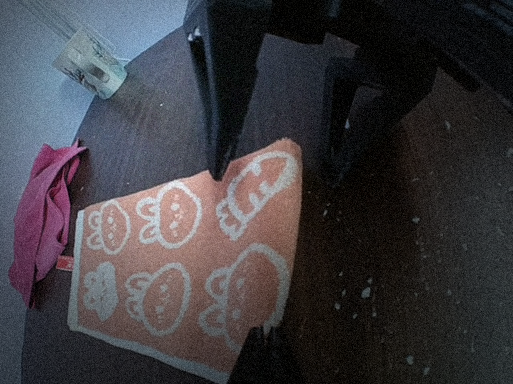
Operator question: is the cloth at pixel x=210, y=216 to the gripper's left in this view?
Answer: Yep.
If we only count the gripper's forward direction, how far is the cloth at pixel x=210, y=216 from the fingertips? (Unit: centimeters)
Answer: Looks like 8.8 centimeters.
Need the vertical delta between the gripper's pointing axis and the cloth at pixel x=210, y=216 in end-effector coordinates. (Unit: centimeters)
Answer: Offset is 0.7 centimeters up.
